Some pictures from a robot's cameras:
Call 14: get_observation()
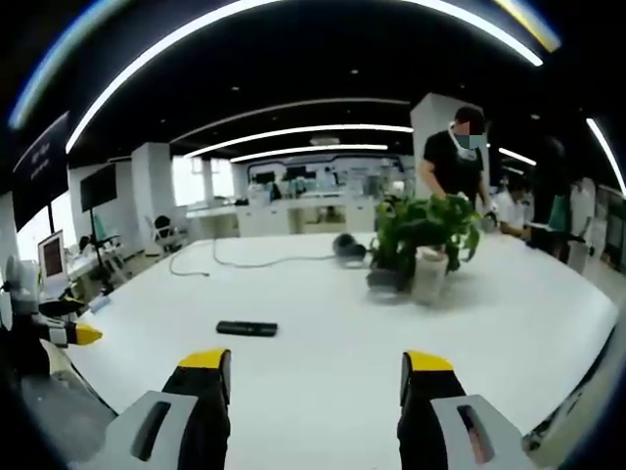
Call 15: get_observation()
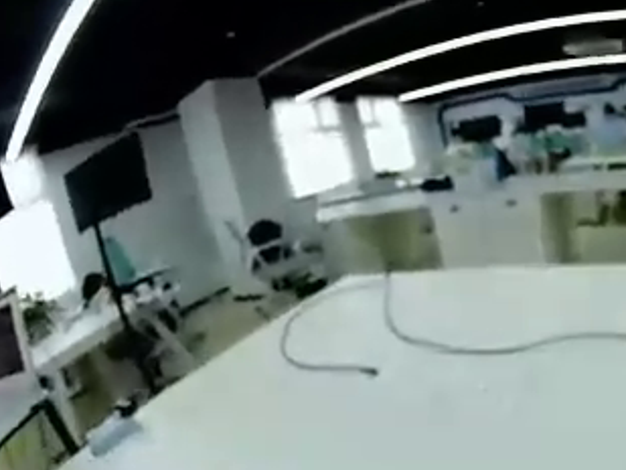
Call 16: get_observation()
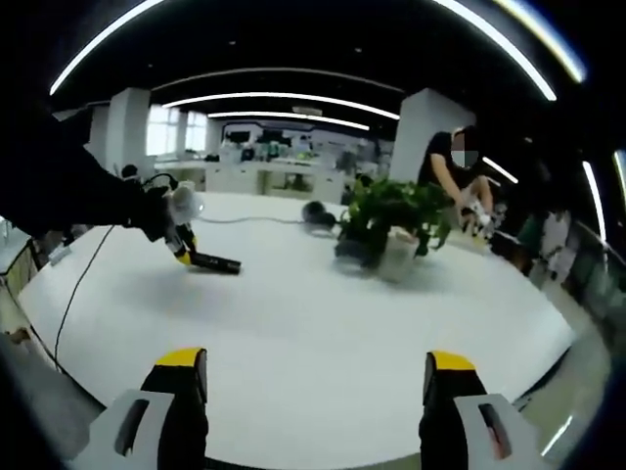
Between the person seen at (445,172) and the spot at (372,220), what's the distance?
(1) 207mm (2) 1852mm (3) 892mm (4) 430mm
(3) 892mm
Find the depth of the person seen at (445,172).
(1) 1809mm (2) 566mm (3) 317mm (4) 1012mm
(4) 1012mm
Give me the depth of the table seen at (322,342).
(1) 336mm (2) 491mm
(1) 336mm
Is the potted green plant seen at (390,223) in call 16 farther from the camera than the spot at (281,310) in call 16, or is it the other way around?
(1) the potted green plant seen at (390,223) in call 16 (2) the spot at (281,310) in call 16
(1) the potted green plant seen at (390,223) in call 16
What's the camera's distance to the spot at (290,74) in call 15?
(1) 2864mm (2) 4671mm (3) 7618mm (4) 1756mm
(2) 4671mm
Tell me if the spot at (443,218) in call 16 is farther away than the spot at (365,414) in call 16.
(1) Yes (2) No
(1) Yes
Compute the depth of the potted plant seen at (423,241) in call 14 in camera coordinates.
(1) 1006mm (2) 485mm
(2) 485mm
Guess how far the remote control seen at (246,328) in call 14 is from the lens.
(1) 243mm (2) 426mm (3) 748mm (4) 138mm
(2) 426mm
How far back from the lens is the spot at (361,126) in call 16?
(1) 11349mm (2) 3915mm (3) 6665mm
(2) 3915mm
